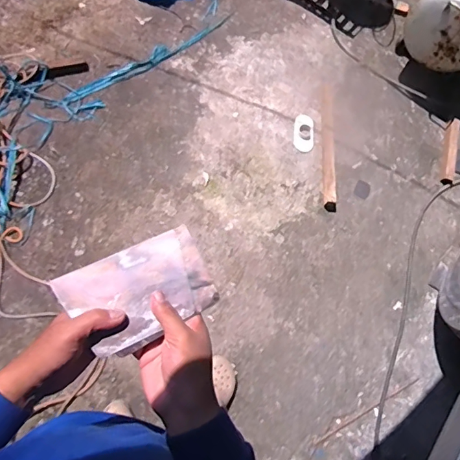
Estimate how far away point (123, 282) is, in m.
0.468
